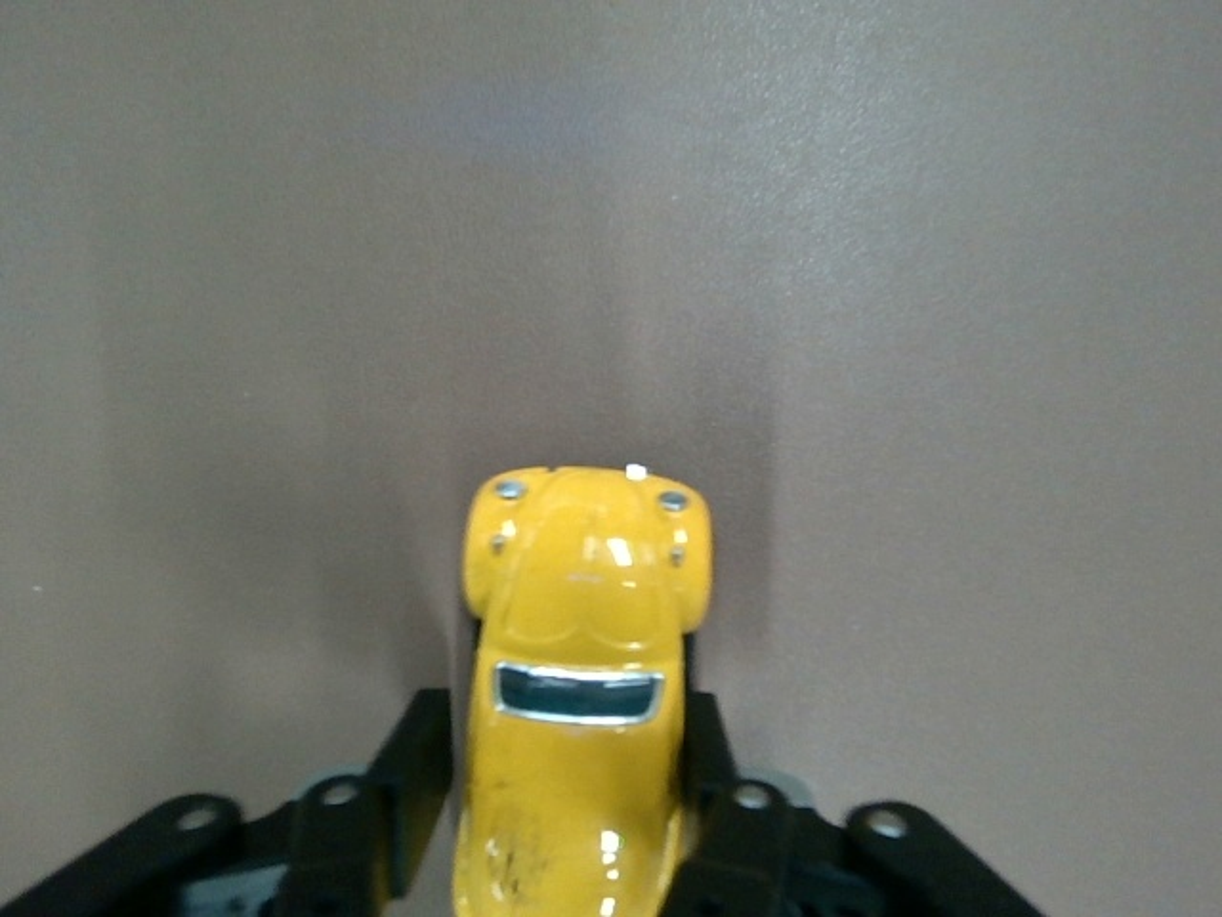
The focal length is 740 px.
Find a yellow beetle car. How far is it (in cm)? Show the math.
Position in the image: (587, 562)
Opposite edges: (473, 689), (685, 696)
Size in pixels = sqrt((685 - 473)^2 + (696 - 689)^2) = 212 px
Physical size: about 3.6 cm
Depth = focal length * physical size / size in pixels = 740 * 3.6 / 212 = 12.6 cm
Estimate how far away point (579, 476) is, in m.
0.135
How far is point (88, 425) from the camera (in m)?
0.146
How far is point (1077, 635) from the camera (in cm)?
15.1
